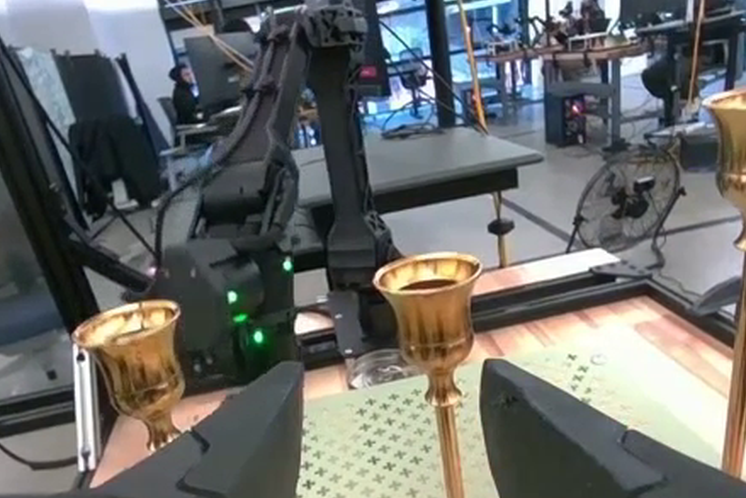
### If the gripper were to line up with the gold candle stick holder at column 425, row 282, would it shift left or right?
right

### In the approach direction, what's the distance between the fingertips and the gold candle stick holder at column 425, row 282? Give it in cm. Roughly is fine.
6 cm

